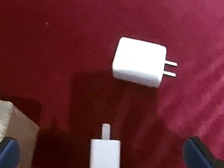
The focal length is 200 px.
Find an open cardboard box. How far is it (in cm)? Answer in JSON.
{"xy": [16, 131], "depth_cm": 15.1}
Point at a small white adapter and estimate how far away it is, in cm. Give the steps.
Location: (105, 156)
Edges: (90, 147), (120, 148)
Span in pixels = √((120 - 90)² + (148 - 147)²) = 30 px
True span ≈ 2.7 cm
Distance from the camera = focal length · true span / span in pixels = 200 · 2.7 / 30 = 18.0 cm
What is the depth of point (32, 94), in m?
0.220
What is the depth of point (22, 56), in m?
0.242
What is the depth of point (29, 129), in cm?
17.8
